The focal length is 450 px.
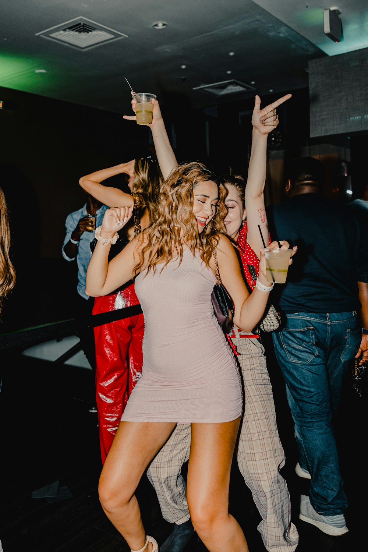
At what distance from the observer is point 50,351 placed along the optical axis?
5.08 meters

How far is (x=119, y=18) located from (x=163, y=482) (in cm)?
347

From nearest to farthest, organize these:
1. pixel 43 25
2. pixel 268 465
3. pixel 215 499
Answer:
1. pixel 215 499
2. pixel 268 465
3. pixel 43 25

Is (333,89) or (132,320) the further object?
(333,89)

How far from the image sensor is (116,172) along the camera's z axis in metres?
2.79

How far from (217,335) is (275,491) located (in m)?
0.71

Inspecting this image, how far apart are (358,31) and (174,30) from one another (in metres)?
1.71

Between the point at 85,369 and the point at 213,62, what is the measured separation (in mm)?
3615

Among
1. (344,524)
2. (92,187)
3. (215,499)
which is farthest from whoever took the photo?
(92,187)

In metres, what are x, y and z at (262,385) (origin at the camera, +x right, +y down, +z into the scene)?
(0.34, 0.48, 1.97)

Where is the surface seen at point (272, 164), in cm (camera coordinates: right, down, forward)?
(123, -156, 626)

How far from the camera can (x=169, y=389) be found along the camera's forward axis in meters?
1.72

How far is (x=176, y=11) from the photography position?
3.57m

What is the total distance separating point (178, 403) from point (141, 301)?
423 millimetres

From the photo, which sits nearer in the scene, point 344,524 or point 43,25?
point 344,524

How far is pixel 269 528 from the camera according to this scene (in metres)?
1.89

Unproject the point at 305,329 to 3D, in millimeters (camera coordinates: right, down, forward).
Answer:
(628, 275, 2311)

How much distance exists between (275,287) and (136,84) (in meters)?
3.82

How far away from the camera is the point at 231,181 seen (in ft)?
7.26

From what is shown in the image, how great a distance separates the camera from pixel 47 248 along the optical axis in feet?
18.0

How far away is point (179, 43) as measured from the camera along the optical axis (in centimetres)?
418

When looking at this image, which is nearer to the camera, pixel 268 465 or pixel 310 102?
pixel 268 465

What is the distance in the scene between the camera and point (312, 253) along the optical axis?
2.38 m
